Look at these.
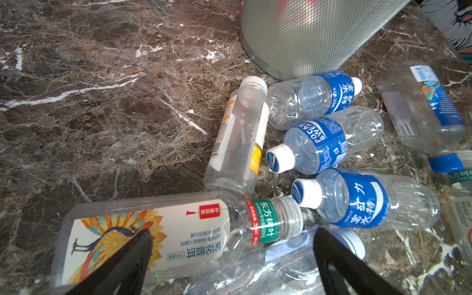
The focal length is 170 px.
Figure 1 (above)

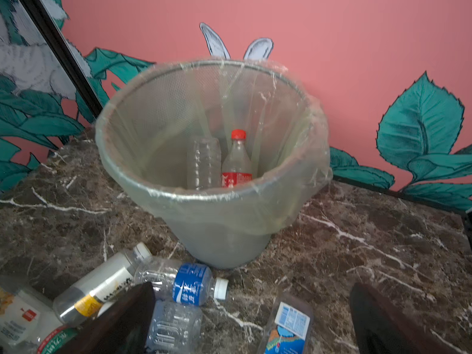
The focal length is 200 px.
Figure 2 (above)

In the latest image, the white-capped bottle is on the left.
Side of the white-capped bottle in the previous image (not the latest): right.
